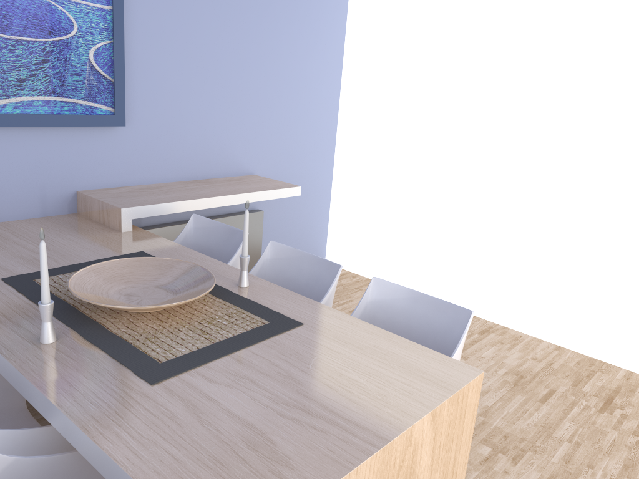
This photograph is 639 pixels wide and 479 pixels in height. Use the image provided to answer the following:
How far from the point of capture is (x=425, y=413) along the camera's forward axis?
143cm

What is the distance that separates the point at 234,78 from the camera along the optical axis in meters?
3.62

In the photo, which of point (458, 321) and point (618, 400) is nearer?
point (458, 321)

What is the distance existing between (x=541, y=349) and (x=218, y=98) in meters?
2.61

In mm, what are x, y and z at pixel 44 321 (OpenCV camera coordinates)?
(-798, 238, 1606)

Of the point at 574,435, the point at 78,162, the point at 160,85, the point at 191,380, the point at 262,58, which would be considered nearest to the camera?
the point at 191,380

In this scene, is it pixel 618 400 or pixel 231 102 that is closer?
pixel 618 400

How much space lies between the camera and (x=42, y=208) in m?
2.89

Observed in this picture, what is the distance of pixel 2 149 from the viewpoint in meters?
2.68

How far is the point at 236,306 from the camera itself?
199 cm

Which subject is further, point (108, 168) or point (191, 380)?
point (108, 168)

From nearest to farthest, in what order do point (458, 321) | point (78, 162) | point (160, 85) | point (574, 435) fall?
point (458, 321) < point (574, 435) < point (78, 162) < point (160, 85)

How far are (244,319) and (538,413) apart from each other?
1.75 meters

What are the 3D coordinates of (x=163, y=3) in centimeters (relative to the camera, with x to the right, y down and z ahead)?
(-88, -133, 312)

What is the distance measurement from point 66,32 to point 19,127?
0.52m

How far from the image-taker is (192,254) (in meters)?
2.52

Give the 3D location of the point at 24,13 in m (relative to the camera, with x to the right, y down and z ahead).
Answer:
(-1.36, -1.04, 2.54)

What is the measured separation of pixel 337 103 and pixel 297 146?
55cm

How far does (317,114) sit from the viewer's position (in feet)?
14.1

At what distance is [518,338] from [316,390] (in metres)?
2.53

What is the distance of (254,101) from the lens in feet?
12.4

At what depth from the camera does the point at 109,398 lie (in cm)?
138

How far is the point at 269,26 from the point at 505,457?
296 cm
